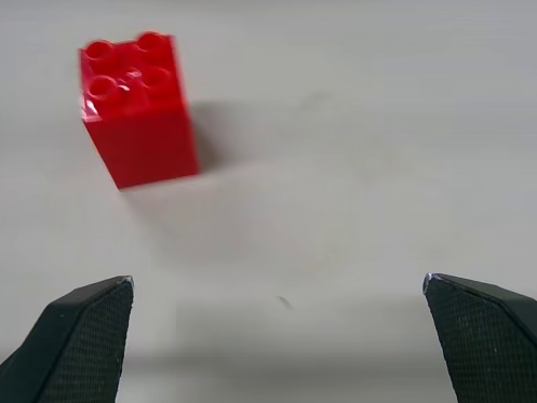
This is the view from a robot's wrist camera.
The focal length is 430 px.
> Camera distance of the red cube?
5.1 inches
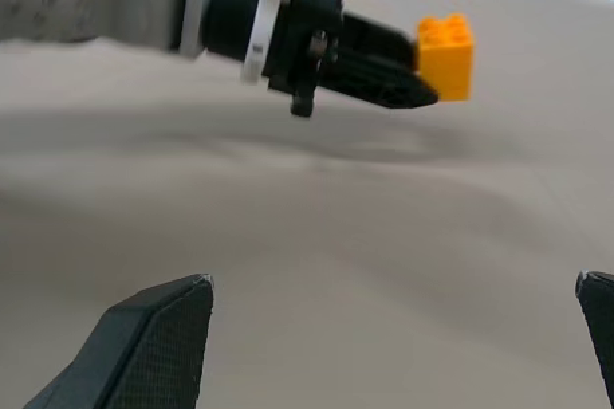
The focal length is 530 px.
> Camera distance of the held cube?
13.1 inches
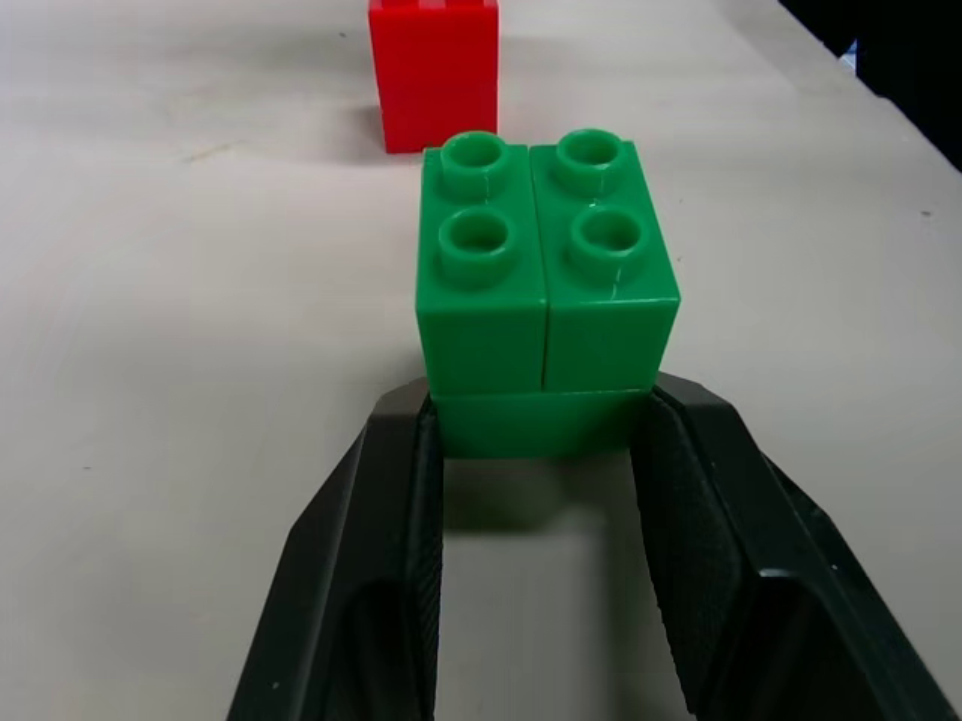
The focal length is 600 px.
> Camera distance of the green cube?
2.9 inches
